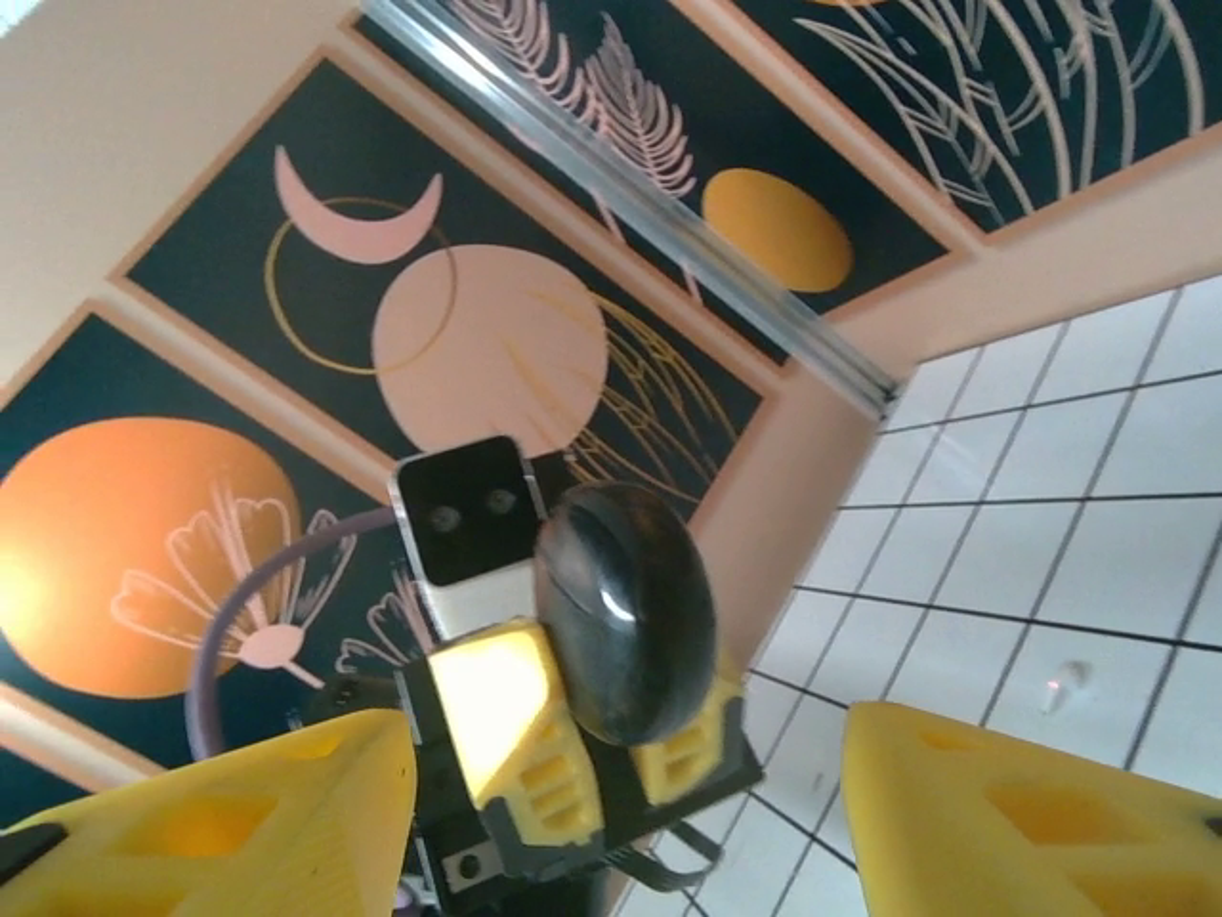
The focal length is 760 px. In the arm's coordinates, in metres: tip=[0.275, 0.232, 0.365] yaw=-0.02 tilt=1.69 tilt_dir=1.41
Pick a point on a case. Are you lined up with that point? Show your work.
Case: at (627, 610)
Spot straight below the gripper: below the image
Error right in the image ≈ 0.000 m
Error up in the image ≈ 0.035 m
Image right, in the arm's axes = (cos(yaw), sin(yaw)) = (cos(-0.02), sin(-0.02)) = (1.000, -0.020)
Image up, in the arm's axes = (-sin(yaw), cos(yaw)) = (0.020, 1.000)
Move = error right × image right + error up × image up = 0.000 × (1.000, -0.020) + 0.035 × (0.020, 1.000) = (0.001, 0.035) m
Target = tip + move = (0.275, 0.232) + (0.001, 0.035) = (0.276, 0.267) m
Length of the move = √(0.001² + 0.035²) = 0.035 m
Lined up (within 0.02 m)? 0.035 ≥ 0.02, so no
